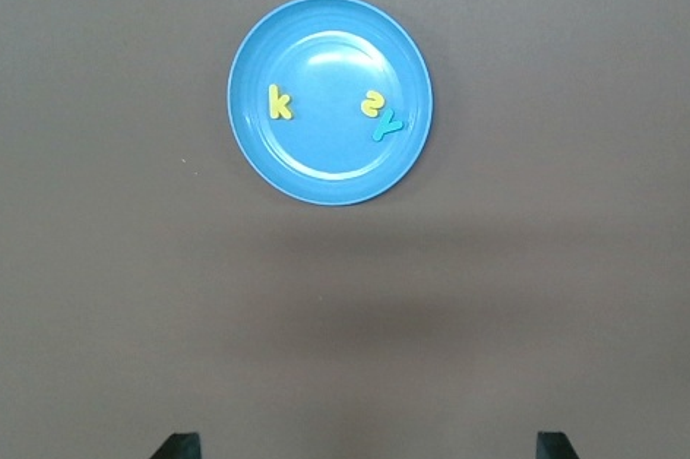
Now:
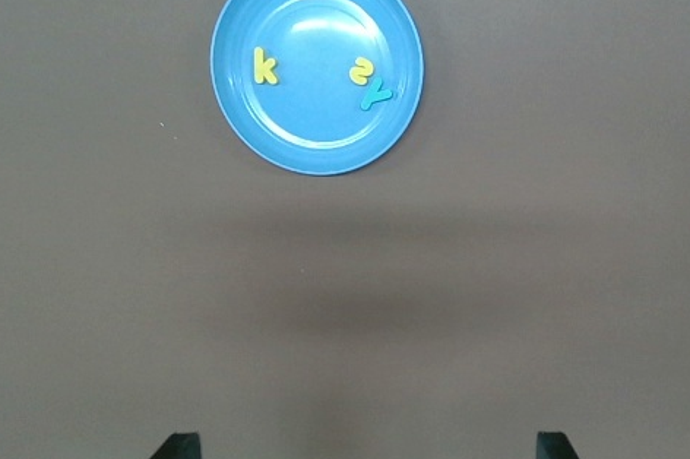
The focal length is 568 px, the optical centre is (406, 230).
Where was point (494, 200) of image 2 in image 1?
[507, 225]
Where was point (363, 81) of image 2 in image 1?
[374, 113]
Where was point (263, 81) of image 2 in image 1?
[278, 116]
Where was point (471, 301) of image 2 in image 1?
[487, 325]
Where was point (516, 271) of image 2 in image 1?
[531, 294]
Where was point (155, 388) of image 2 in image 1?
[181, 414]
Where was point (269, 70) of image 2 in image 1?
[284, 106]
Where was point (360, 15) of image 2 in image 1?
[370, 50]
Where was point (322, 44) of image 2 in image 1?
[334, 79]
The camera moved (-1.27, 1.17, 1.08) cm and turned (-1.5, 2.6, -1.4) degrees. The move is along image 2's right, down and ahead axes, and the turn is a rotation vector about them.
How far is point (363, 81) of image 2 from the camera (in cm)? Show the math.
Match in image 1: (374, 113)
Lens distortion: small
Without the rotation = (374, 113) rotated by (1.5, -2.6, 1.4) degrees = (351, 96)
Parallax in y = 96 - 81 = 15 px
Pixels from centre = 96 - 230 = -134 px
Depth = (focal length · move down - pixels from centre · move ahead) / parallax = (568 · 1.17 - (-134) · 1.08) / 15 = (664.56 - (-144.72)) / 15 = 809.28 / 15 = 54.0 cm
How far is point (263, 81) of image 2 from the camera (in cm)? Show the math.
Match in image 1: (278, 116)
Lens distortion: small
Without the rotation = (278, 116) rotated by (1.5, -2.6, 1.4) degrees = (253, 96)
Parallax in y = 96 - 81 = 15 px
Pixels from centre = 96 - 230 = -134 px
Depth = (focal length · move down - pixels from centre · move ahead) / parallax = (568 · 1.17 - (-134) · 1.08) / 15 = (664.56 - (-144.72)) / 15 = 809.28 / 15 = 54.0 cm
